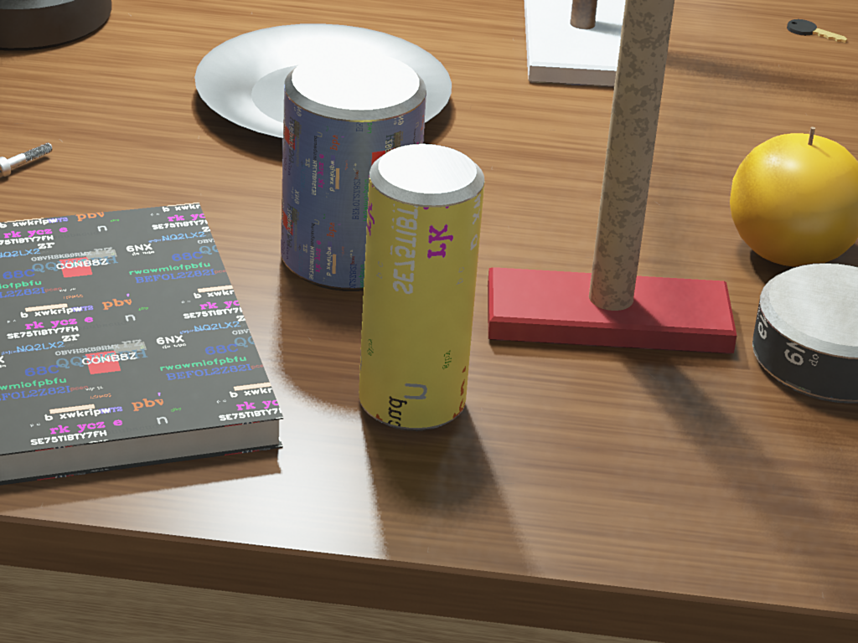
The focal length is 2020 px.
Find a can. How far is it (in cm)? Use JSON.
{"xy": [419, 285], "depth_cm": 93.1}
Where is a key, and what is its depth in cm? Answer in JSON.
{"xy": [811, 29], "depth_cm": 138.4}
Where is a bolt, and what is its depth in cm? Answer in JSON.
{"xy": [23, 158], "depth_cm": 116.6}
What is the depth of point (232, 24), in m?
1.344
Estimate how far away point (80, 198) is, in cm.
114.6
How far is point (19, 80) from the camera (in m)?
1.260
